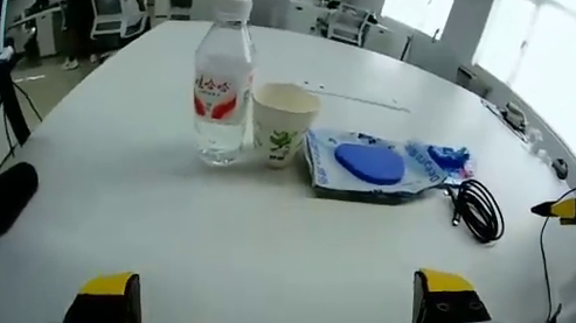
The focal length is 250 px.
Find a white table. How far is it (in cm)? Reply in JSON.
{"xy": [131, 183], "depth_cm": 22.7}
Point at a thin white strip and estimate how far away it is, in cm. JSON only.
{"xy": [358, 98], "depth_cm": 49.7}
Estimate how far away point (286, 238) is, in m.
0.221
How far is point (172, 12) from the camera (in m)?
2.067
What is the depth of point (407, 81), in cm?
74.9
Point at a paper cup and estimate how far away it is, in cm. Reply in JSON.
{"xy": [283, 124], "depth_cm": 24.0}
